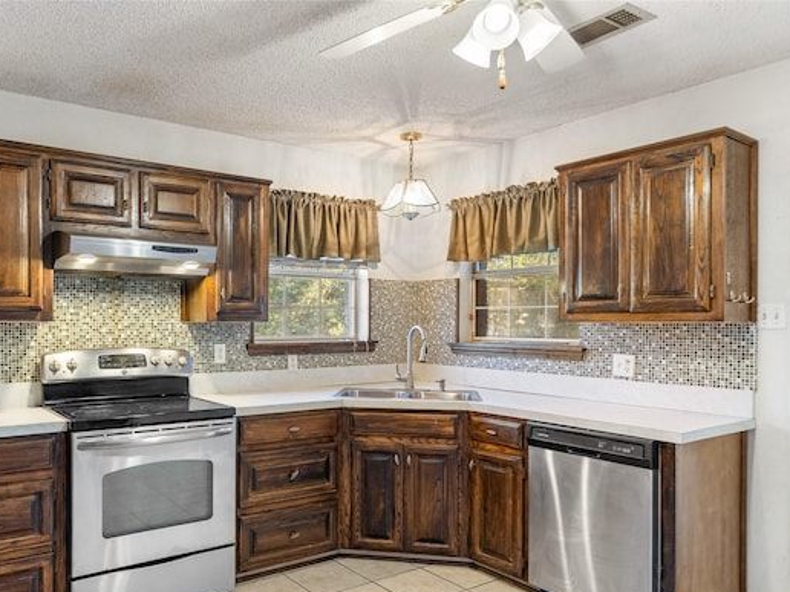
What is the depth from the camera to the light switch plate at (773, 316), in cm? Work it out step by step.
Opposite edges: (757, 316), (786, 316)
Actual size across the line of sight ≈ 12.6 cm
Size in the image = 786 − 757 = 29 px
Focal length ≈ 630 px
Distance = focal length × actual size ÷ size in the image = 630 × 12.6 ÷ 29 = 273.7 cm
